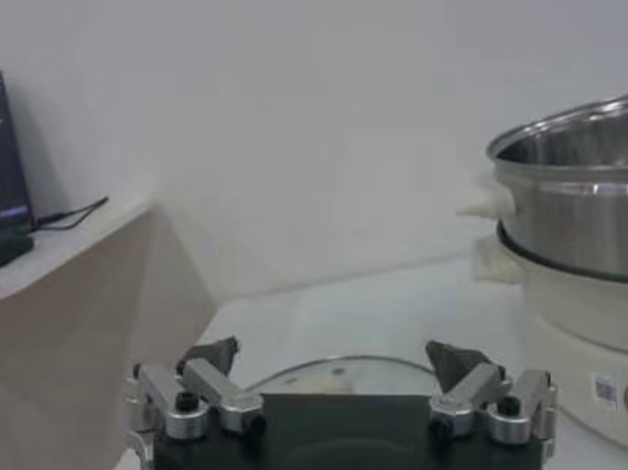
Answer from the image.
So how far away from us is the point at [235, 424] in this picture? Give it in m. I'd estimate 0.157 m.
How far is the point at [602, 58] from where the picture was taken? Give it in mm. Depth: 661 mm.
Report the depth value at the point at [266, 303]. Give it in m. Approximately 0.796 m.
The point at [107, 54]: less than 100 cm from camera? yes
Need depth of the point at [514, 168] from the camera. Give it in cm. The depth is 35.2 cm.
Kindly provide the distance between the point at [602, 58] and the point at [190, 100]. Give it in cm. My estimate is 59.9 cm.
